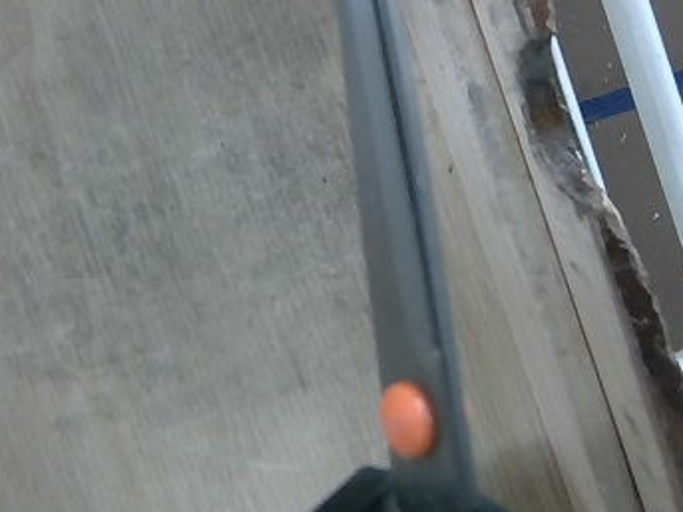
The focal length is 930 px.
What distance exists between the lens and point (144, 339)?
270 mm

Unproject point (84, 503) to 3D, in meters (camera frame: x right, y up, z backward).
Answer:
(-0.074, -0.071, -0.274)

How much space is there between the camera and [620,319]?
223 mm

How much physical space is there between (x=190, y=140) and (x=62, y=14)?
0.051 metres

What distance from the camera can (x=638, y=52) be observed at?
0.803 feet

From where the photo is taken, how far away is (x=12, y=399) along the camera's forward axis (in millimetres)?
268

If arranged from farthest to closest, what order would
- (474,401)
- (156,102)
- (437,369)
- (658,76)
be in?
(474,401), (156,102), (658,76), (437,369)

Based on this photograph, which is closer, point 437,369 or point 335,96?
point 437,369

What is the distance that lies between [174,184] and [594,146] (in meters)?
0.199

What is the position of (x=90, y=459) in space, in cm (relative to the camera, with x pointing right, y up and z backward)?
(-7.2, -5.8, -27.2)

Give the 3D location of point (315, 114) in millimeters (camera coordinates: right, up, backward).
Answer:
(-8, 42, -271)

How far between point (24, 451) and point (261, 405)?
6.9cm

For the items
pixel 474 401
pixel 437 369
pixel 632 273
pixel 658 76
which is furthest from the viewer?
pixel 474 401

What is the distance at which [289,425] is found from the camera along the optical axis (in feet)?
0.913

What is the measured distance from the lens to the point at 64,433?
0.887 ft

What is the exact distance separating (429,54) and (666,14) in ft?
0.559

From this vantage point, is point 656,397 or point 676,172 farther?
point 676,172

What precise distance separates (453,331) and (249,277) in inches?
5.95

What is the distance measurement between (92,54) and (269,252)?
77mm

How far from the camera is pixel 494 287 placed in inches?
11.11

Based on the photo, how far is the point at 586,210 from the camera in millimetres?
219

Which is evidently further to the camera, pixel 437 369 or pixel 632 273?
pixel 632 273

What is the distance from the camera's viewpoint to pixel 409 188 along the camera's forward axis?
12.9 centimetres
